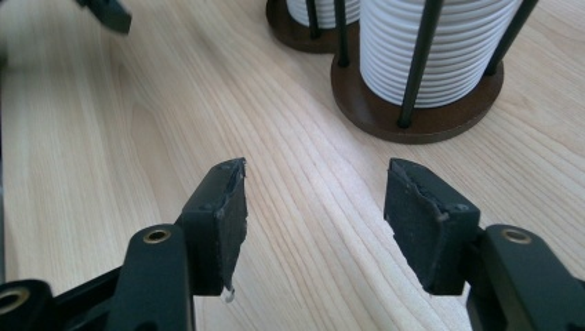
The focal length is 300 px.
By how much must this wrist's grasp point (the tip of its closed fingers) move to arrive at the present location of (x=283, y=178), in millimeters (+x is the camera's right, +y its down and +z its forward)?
(-14, 2, 82)

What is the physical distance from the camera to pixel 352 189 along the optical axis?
0.595 feet

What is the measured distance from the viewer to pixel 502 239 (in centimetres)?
6.5

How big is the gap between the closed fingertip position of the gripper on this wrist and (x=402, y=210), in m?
0.034

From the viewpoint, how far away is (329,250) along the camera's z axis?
168mm

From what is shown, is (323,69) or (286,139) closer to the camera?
(286,139)

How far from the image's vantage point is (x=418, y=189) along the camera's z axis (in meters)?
0.080

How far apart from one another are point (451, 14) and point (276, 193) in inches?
5.13

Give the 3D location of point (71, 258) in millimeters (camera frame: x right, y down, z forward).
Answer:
(-150, 63, 201)

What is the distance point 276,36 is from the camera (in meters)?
0.249

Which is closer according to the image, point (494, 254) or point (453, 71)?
point (494, 254)

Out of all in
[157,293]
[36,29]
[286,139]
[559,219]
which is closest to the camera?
[157,293]

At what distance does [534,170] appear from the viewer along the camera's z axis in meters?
0.164

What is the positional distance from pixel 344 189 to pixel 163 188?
125 mm

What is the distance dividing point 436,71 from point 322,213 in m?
0.100

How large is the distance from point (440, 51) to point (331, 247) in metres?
0.116

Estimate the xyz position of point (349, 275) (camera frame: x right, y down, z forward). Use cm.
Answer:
(3.1, 5.9, 16.0)

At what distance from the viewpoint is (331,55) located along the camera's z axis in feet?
0.765

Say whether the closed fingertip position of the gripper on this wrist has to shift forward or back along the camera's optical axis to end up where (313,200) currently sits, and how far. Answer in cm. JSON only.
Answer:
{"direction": "forward", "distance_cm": 7.1}

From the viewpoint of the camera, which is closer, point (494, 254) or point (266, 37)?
point (494, 254)

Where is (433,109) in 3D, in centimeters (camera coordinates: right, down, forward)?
(8.6, -3.4, 18.1)

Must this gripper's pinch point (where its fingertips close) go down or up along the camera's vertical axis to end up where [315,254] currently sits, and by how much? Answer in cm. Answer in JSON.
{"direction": "down", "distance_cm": 4.4}

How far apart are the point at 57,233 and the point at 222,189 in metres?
0.206

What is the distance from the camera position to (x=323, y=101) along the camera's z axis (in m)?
0.215

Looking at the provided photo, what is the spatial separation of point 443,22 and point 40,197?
29.5cm

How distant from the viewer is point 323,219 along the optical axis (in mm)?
176

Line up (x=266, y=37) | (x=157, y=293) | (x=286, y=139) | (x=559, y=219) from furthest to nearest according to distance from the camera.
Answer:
(x=266, y=37), (x=286, y=139), (x=559, y=219), (x=157, y=293)
